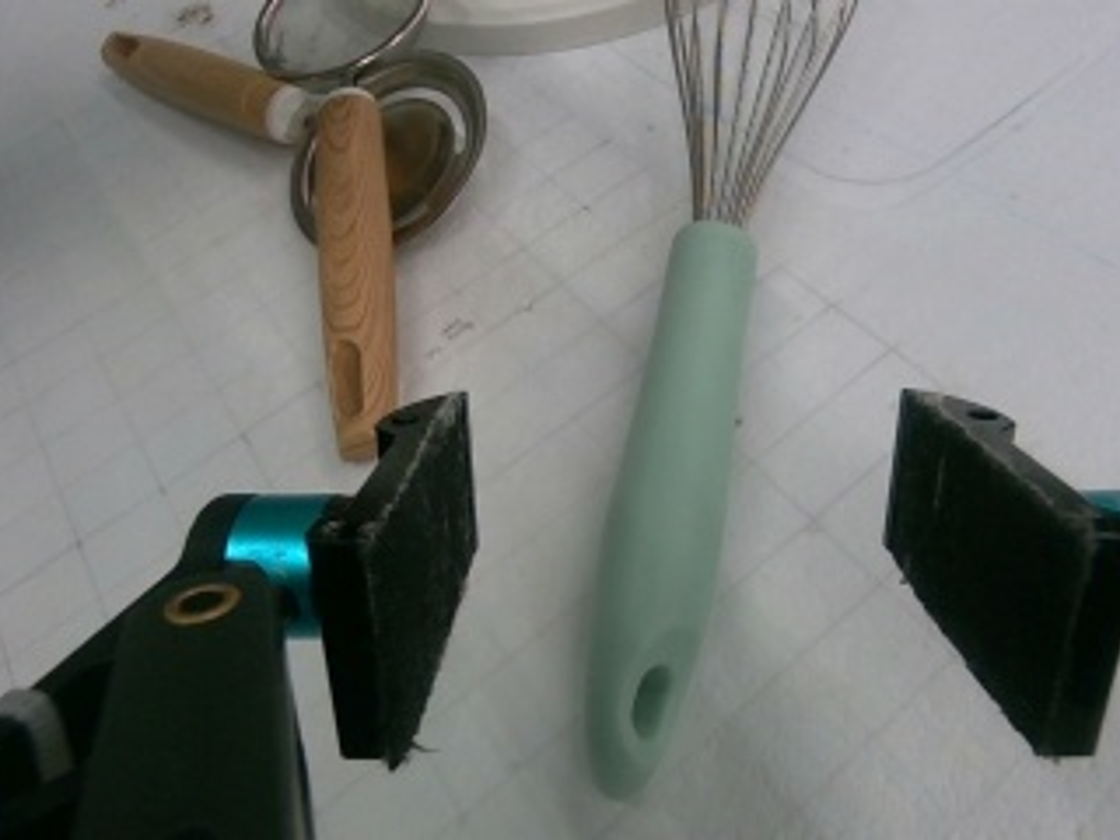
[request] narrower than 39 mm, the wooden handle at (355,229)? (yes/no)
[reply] Yes.
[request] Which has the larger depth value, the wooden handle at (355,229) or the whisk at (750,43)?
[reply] whisk
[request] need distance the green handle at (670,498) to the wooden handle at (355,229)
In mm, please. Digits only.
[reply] 119
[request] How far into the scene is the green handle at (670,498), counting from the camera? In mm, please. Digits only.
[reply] 153
